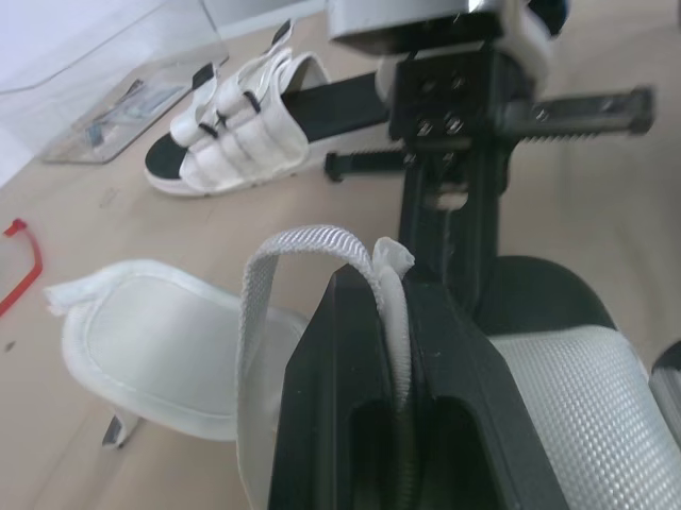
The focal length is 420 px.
Which is more close to camera, the spot at pixel (355, 346) or the spot at pixel (206, 164)? Use a full sentence.

Comparing how far the spot at pixel (355, 346) and the spot at pixel (206, 164) are from the camera, the nearer is the spot at pixel (355, 346).

Which is more close to camera, the spot at pixel (425, 114) or the spot at pixel (183, 73)? Use a full sentence.

Comparing how far the spot at pixel (425, 114) and the spot at pixel (183, 73) are from the camera, the nearer is the spot at pixel (425, 114).

Which is more close to camera, the spot at pixel (471, 215) or the spot at pixel (613, 288)? Use a full sentence.

Comparing how far the spot at pixel (471, 215) and the spot at pixel (613, 288) are from the camera, the nearer is the spot at pixel (471, 215).

